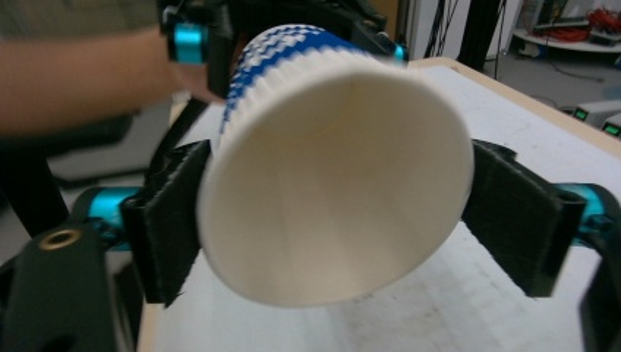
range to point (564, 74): 2.21 m.
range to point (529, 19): 2.44 m.
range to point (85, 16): 1.82 m.
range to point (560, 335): 0.22 m.
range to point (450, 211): 0.10 m.
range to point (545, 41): 2.37 m.
